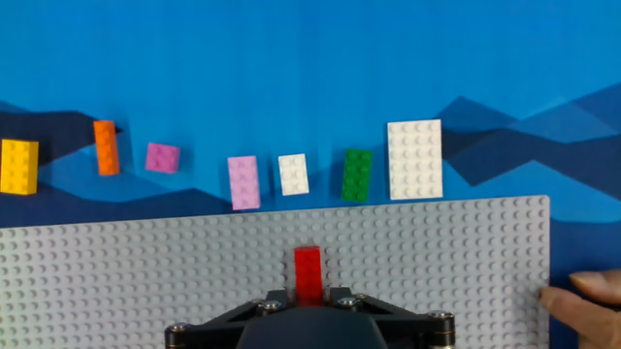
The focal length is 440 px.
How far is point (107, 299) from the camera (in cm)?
28.1
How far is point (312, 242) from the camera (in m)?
0.280
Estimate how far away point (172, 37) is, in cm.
26.8
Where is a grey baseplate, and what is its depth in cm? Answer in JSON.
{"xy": [102, 280], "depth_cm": 28.0}
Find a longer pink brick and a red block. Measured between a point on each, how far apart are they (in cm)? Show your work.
Longer pink brick: at (243, 165), depth ≈ 26.6 cm
Red block: at (309, 289), depth ≈ 26.0 cm
Difference across the image ≈ 8.4 cm
Depth difference = 26.6 - 26.0 = 0.6 cm
Distance = sqrt(difference across the image^2 + depth difference^2) = sqrt(8.4^2 + 0.6^2) = 8.4 cm
